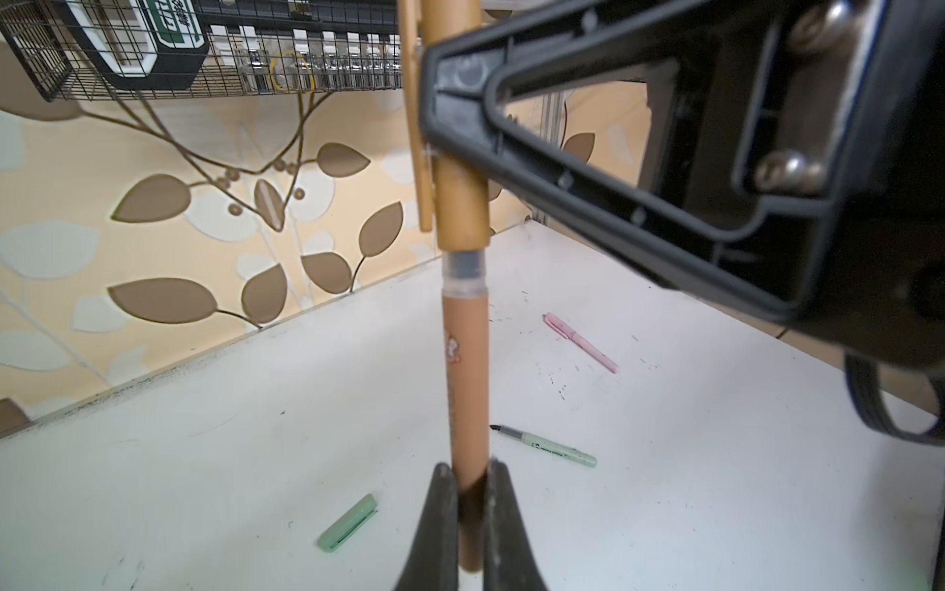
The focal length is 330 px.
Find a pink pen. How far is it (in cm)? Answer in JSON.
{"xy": [552, 321], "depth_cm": 54.3}
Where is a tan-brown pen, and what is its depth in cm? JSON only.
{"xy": [460, 198], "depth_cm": 7.0}
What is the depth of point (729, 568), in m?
0.294
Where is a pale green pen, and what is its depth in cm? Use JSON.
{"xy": [519, 436], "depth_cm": 38.8}
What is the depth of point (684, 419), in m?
0.406
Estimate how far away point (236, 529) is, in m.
0.324
